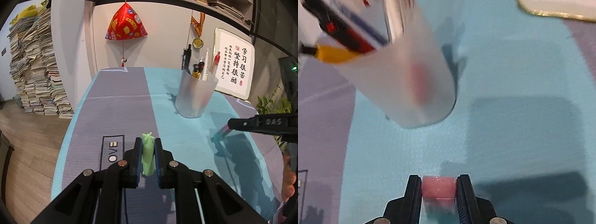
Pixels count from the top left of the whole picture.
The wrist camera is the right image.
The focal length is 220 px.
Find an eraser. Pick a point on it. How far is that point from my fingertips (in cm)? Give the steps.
Where the fingertips would meet: pixel (440, 185), depth: about 12.9 cm
Eraser: pixel (438, 192), depth: about 11.9 cm
Forward = object depth - fingertip depth = 11.9 - 12.9 = -1.0 cm
Right of the fingertips: about -0.1 cm
Down from the fingertips: about 0.1 cm
Straight-line distance = sqrt(forward^2 + right^2 + down^2) = sqrt((-1.0)^2 + (-0.1)^2 + 0.1^2) = 1.0 cm
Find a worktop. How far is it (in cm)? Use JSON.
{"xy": [529, 130], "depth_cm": 16.2}
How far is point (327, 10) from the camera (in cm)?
13.0
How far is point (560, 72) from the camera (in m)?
0.173
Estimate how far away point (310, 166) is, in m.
0.227
